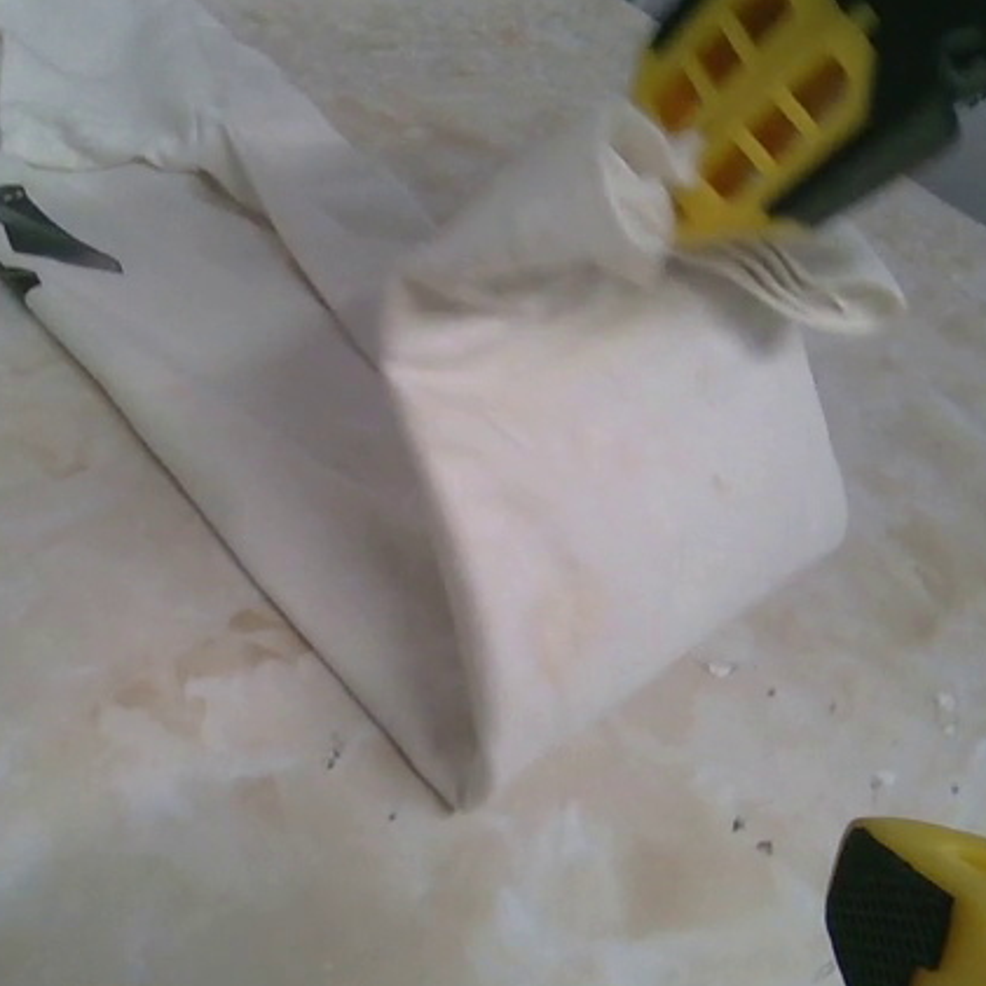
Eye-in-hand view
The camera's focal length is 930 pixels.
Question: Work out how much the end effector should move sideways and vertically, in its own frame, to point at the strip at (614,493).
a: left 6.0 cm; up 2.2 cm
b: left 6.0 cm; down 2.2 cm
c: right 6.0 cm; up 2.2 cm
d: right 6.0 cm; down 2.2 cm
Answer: d

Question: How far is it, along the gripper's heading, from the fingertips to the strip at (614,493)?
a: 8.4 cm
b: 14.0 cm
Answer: b

